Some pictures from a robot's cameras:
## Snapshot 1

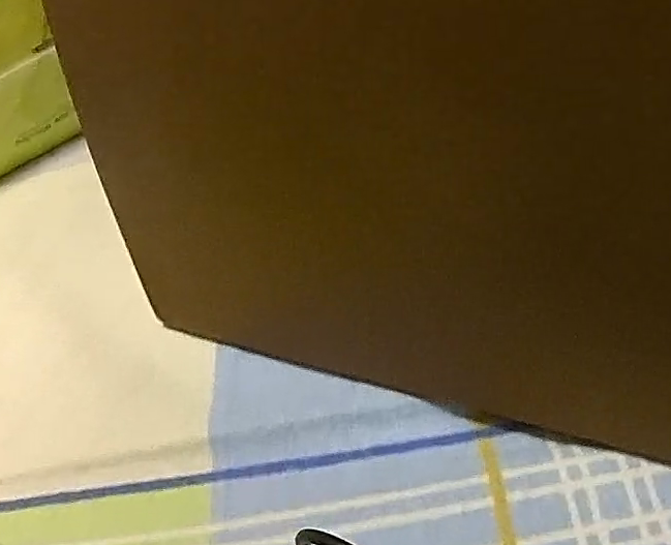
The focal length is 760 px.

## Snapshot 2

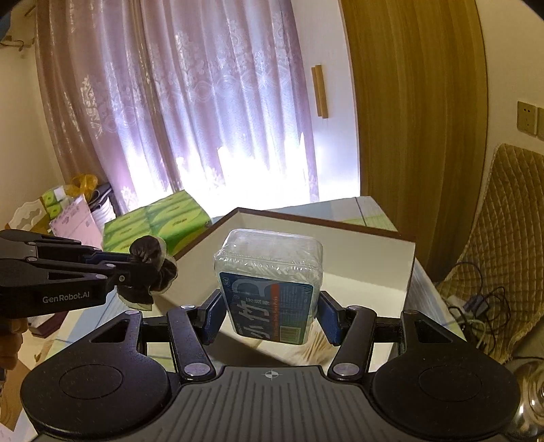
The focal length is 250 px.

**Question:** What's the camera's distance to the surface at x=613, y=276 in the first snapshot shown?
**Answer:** The surface at x=613, y=276 in the first snapshot shown sits about 13.8 cm away.

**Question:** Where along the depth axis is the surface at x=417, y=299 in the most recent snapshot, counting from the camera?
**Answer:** 37.2 cm from the camera.

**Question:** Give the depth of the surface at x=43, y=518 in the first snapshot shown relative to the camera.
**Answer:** Depth: 18.9 cm.

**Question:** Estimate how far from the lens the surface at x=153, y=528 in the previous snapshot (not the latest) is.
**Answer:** 18.0 cm from the camera.

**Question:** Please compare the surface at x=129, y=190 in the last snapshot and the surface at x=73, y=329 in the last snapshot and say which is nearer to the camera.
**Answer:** The surface at x=73, y=329 in the last snapshot, it seems.

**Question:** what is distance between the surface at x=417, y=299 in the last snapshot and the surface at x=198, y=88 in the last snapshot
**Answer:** It comes to 146.3 cm.

